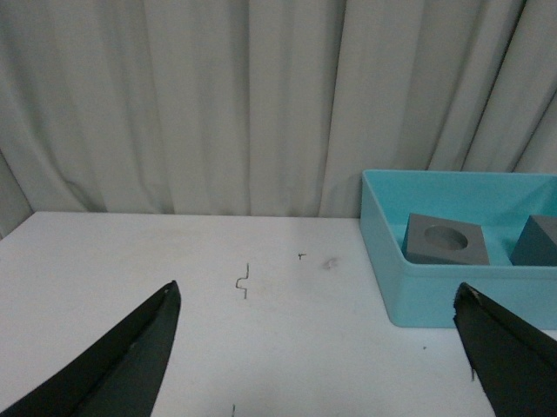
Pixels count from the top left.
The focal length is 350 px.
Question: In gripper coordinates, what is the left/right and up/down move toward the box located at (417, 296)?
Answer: Right: 14.4 cm, then down: 19.8 cm.

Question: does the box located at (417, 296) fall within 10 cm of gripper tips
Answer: No.

